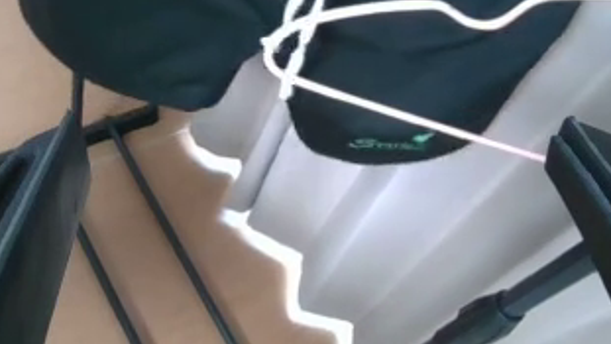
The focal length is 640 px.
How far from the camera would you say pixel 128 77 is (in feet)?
2.27

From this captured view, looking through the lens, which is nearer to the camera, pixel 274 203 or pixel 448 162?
pixel 448 162

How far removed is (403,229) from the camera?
1.10 metres

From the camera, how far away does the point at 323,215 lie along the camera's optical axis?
1.32m

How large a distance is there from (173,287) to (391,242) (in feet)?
1.48

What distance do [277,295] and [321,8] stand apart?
874 mm

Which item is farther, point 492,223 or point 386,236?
point 386,236

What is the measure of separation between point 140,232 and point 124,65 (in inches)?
27.47

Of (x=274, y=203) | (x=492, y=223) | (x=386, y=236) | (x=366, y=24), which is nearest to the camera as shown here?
(x=366, y=24)

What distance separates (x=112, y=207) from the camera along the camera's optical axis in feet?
4.36

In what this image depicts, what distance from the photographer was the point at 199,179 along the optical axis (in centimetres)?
141.6

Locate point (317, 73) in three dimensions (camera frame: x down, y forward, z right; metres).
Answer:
(-0.097, 0.640, 0.012)

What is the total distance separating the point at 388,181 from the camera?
3.337 feet

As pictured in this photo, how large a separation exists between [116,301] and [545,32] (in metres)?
0.95

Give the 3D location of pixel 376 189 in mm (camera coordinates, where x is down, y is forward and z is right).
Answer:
(29, 1061, 116)

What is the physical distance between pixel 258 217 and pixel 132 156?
0.31m

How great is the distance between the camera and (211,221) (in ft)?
4.50

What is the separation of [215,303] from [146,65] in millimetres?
712

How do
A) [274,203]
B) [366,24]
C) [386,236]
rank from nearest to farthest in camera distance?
[366,24] → [386,236] → [274,203]

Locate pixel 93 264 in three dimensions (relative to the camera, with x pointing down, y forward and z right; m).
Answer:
(0.183, 1.253, -0.420)

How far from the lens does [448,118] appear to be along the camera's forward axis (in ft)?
2.12

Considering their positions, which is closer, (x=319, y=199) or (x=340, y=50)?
(x=340, y=50)

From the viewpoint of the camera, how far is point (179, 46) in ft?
2.17
